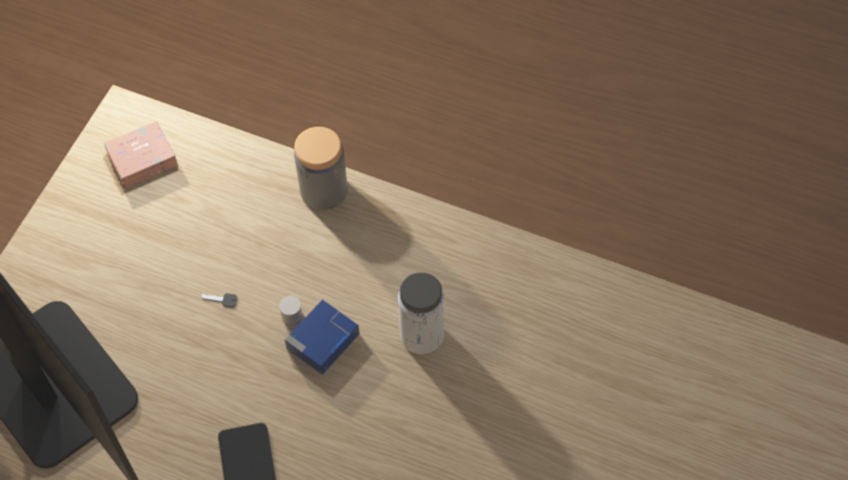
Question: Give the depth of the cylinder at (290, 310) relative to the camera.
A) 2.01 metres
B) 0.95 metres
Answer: A)

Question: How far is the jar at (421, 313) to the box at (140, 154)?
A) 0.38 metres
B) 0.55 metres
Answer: B)

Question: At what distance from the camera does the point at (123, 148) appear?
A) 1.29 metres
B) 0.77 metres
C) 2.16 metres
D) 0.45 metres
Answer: C)

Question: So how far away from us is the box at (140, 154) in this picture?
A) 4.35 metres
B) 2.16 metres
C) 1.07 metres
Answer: B)

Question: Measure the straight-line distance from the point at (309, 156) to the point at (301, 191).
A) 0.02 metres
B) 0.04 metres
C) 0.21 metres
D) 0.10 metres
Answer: D)

